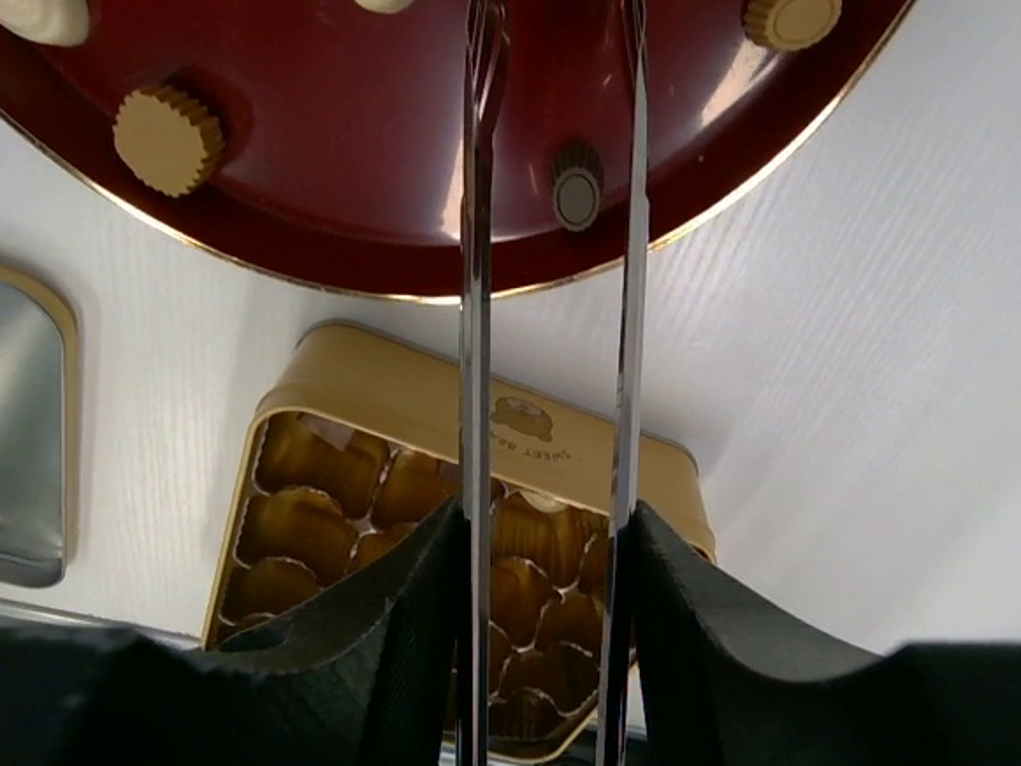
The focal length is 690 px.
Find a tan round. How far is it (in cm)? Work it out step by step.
Location: (166, 136)
Edge pixels: (133, 172), (201, 103)
Apparent size = sqrt((201 - 133)**2 + (172 - 103)**2) = 97 px
Actual size ~ 3.0 cm
Depth = focal length * actual size / apparent size = 690 * 3.0 / 97 = 21.3 cm
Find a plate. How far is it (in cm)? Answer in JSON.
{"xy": [334, 188], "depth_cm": 23.2}
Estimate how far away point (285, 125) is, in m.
0.22
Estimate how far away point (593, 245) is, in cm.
23.0
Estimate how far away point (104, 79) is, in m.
0.21
